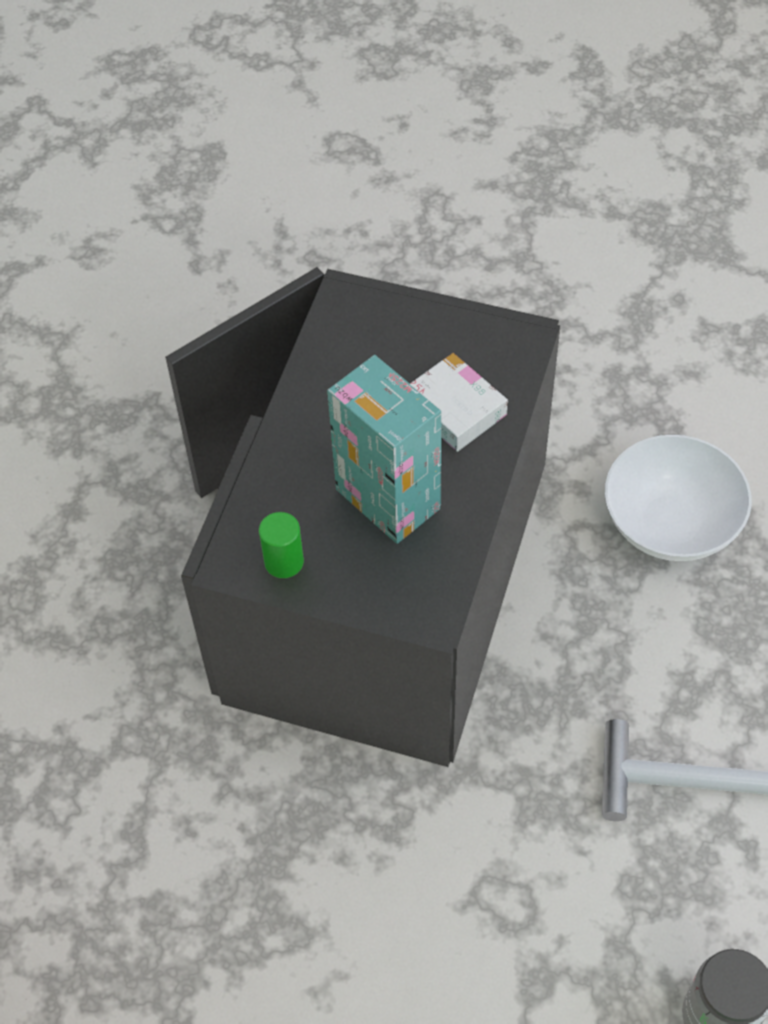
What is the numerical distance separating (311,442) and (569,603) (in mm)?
401

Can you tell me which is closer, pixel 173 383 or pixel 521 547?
pixel 173 383

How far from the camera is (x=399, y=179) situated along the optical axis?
226.2 cm

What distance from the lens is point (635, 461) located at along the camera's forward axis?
1.95 m

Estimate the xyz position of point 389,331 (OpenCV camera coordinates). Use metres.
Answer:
(0.006, -0.199, 1.765)

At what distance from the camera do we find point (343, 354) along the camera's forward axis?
1.75 m

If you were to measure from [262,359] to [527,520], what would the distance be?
0.38 metres

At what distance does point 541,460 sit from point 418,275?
37.7 centimetres

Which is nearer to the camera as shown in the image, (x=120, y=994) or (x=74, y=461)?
(x=120, y=994)

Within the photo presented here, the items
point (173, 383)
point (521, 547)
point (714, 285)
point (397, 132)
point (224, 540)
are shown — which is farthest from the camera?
point (397, 132)

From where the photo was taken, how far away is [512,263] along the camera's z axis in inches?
85.58

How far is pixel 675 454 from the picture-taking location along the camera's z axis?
1956mm

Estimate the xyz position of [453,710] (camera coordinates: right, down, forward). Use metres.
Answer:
(0.073, 0.207, 1.669)

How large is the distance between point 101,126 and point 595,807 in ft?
4.07

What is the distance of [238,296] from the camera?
2.15 metres

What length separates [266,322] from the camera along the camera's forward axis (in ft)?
5.93

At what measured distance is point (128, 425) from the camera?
2.04 meters
